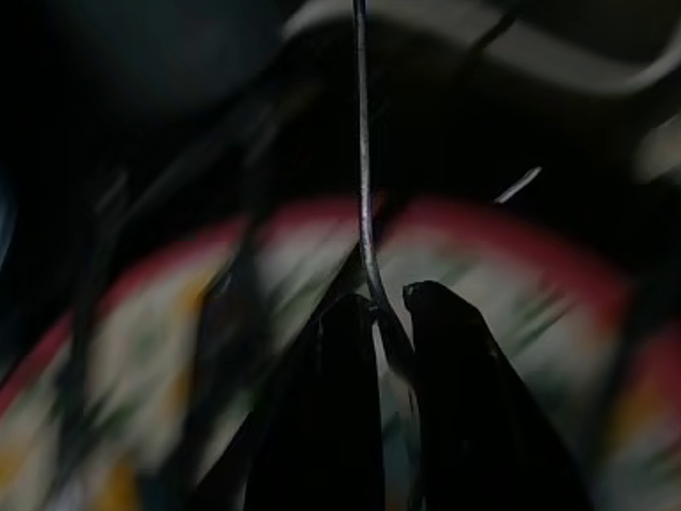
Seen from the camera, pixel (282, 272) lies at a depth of 220 mm.
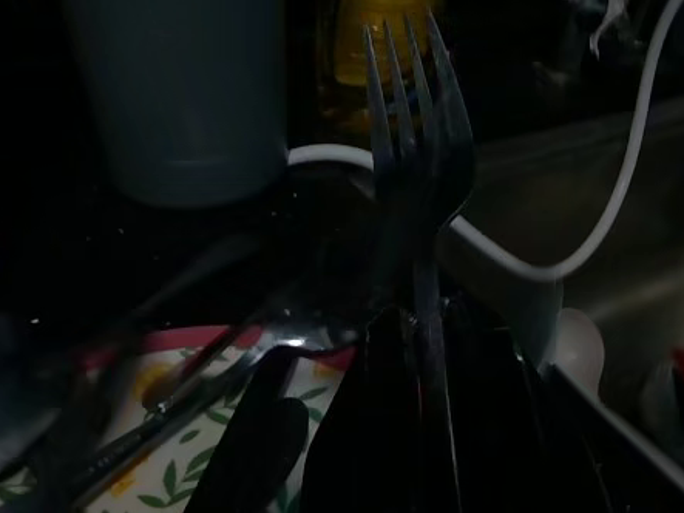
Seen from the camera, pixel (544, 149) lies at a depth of 493 mm.
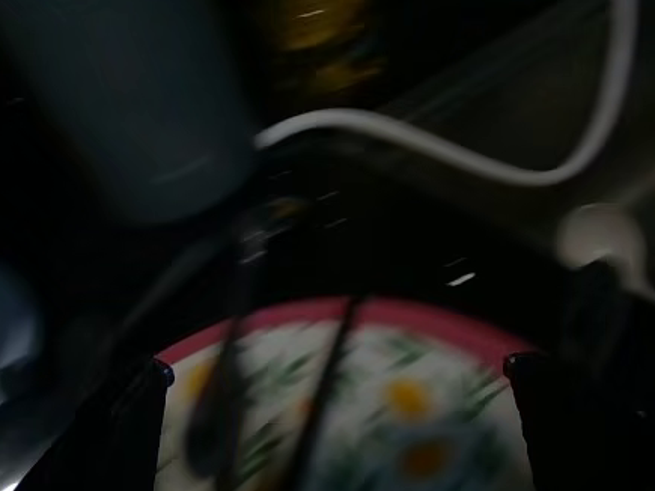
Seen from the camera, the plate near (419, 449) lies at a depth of 195 mm.
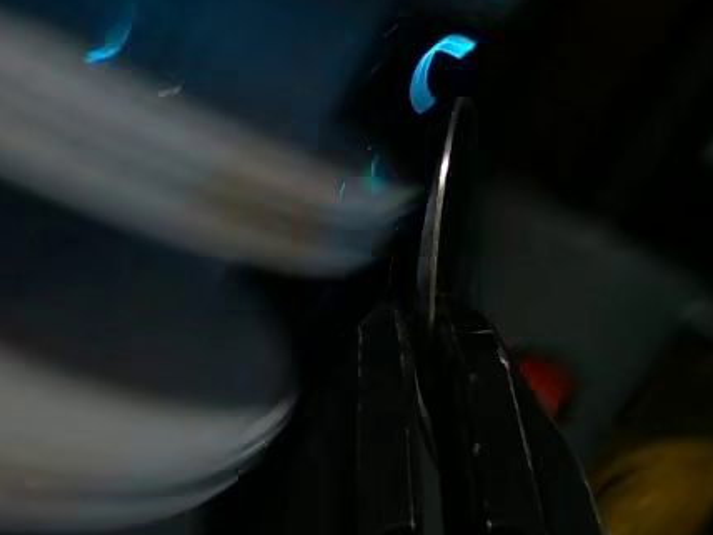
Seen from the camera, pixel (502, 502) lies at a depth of 70 mm.
